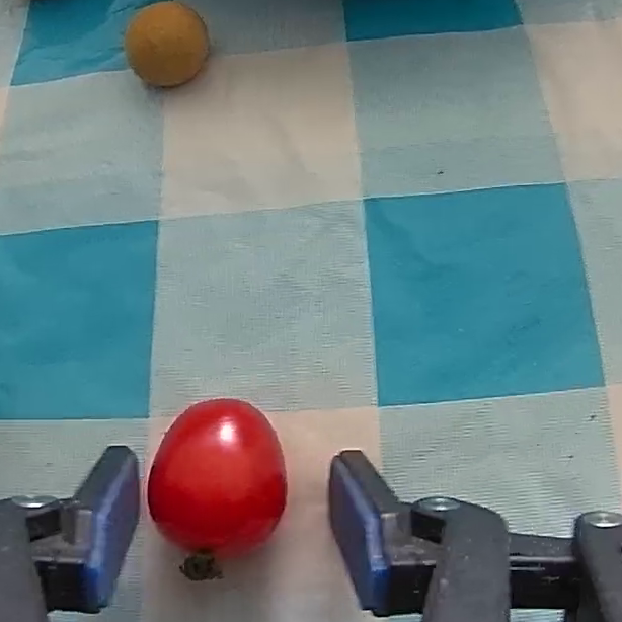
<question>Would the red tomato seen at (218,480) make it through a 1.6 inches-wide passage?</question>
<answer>Yep</answer>
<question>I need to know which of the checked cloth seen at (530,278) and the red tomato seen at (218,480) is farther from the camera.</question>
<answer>The farther one is the checked cloth.</answer>
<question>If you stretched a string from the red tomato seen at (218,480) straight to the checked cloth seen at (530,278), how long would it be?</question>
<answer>Around 9.6 centimetres.</answer>
